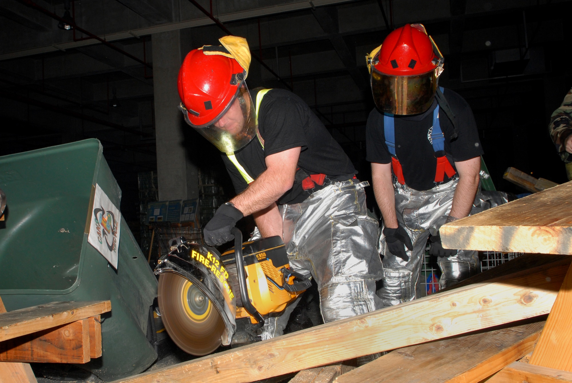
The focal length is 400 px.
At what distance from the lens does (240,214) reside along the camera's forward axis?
196cm

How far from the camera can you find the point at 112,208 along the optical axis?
2248mm

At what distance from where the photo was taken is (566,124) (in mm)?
2914

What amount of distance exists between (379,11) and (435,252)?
6.64m

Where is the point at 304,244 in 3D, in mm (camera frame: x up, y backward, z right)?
(-302, -2271, 107)

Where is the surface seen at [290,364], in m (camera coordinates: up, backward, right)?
(-0.54, -1.25, 0.01)

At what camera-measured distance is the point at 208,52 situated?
2.08 metres

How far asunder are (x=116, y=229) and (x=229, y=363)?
49.9 inches

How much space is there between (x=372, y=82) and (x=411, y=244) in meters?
1.19

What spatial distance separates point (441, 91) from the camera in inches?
100

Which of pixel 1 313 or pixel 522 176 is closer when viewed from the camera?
pixel 1 313

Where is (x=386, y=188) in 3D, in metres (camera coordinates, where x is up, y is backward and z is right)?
(0.02, -2.89, 0.73)

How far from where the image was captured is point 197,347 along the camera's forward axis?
1932mm

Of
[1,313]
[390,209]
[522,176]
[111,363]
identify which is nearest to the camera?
[1,313]

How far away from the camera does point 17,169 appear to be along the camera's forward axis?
240 centimetres

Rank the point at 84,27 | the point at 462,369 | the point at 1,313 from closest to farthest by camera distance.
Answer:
1. the point at 462,369
2. the point at 1,313
3. the point at 84,27

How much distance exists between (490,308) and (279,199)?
153 centimetres

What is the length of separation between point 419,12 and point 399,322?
7.94 metres

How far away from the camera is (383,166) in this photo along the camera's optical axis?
286 centimetres

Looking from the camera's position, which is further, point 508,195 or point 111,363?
point 508,195

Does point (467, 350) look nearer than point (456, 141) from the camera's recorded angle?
Yes

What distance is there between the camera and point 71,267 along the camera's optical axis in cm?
255

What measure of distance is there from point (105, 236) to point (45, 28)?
766 cm
